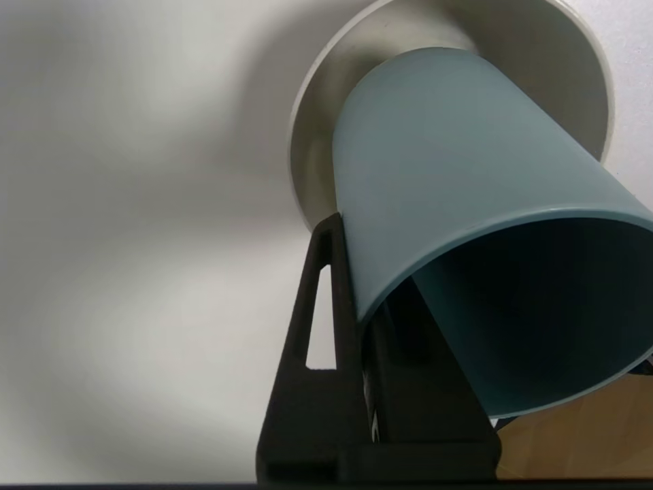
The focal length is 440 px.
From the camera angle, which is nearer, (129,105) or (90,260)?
(129,105)

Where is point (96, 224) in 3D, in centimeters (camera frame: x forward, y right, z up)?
(24.8, -13.4, 1.2)

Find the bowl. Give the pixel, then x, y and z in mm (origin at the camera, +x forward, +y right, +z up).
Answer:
(583, 75), at (157, 91, 60)

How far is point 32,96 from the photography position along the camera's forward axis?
213mm

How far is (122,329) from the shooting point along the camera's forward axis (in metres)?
0.28

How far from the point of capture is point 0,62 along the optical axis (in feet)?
0.67

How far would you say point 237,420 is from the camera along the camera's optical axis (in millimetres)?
326

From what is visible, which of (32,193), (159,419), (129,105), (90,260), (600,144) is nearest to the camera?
(600,144)

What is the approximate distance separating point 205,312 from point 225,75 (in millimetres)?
145

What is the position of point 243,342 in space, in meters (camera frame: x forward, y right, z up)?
(0.288, -0.055, -0.064)

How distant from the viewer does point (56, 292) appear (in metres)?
0.27

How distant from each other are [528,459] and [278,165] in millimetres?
1642

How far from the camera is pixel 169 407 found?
0.32 meters

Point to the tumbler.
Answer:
[455, 157]

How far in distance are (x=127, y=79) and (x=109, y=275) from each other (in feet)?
0.39

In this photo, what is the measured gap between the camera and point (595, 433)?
4.754 feet

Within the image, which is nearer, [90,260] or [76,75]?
[76,75]

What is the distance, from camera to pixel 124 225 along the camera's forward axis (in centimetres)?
24.8

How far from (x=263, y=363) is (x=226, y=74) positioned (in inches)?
7.31
